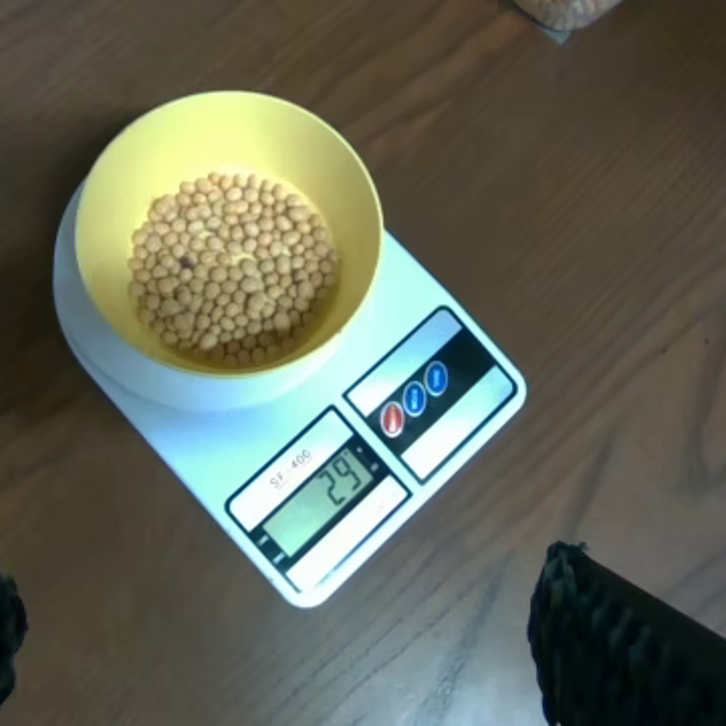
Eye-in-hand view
Looking at a transparency of this image from its reverse side, is the pale yellow bowl at pixel column 228, row 238 to the left or right? Answer: right
If you stood in front of the camera looking at it, would the pale yellow bowl at pixel column 228, row 238 be on your left? Answer: no
